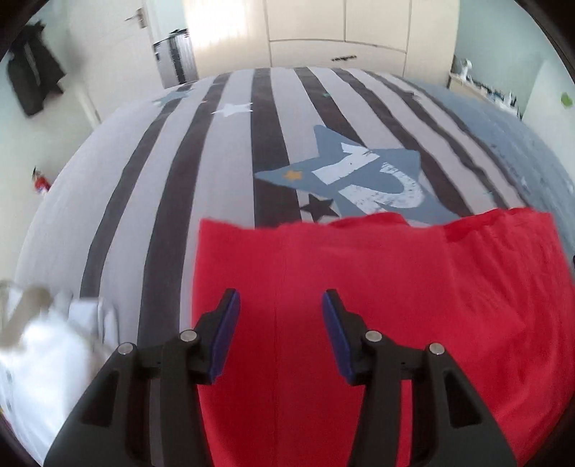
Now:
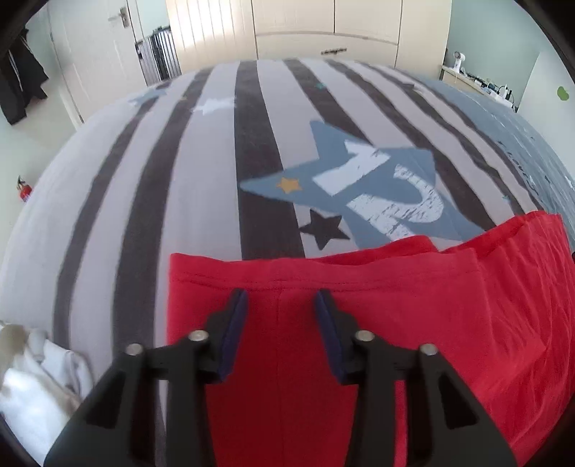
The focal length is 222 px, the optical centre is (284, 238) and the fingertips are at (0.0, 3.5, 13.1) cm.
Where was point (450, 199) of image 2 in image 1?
[431, 191]
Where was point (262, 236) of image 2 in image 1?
[271, 213]
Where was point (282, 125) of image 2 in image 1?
[290, 128]
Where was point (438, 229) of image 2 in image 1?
[415, 214]
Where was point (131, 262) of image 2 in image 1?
[163, 234]
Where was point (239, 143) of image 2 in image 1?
[254, 141]
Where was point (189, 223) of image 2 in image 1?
[213, 203]
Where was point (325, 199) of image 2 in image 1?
[321, 187]
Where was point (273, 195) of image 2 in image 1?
[280, 183]
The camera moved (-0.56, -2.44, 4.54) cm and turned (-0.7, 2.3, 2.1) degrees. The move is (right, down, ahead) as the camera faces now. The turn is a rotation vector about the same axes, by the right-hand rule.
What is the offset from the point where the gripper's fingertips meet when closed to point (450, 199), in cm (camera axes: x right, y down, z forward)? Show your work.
In image 1: (431, 191)
Lens distortion: too large to triangulate
Depth: about 17.4 cm
Right of the camera: about 16.8 cm
Down from the camera: about -4.0 cm
Offset = (right, down, depth) - fingertips = (16.8, -4.0, 17.4) - (0.0, 3.5, 13.1) = (16.8, -7.5, 4.3) cm
Between the fingers? no
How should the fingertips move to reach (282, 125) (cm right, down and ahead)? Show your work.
In image 1: (290, 128)
Lens distortion: small
Corrected for the turn = (290, 128) rotated by (0.7, -2.3, -2.1) degrees = (277, 125)
Parallax in x = 277 - 282 = -5 px, too small to triangulate
Depth: about 22.4 cm
Right of the camera: about -0.2 cm
Down from the camera: about -12.6 cm
Offset = (right, down, depth) - fingertips = (-0.2, -12.6, 22.4) - (0.0, 3.5, 13.1) = (-0.2, -16.1, 9.3) cm
Between the fingers? no
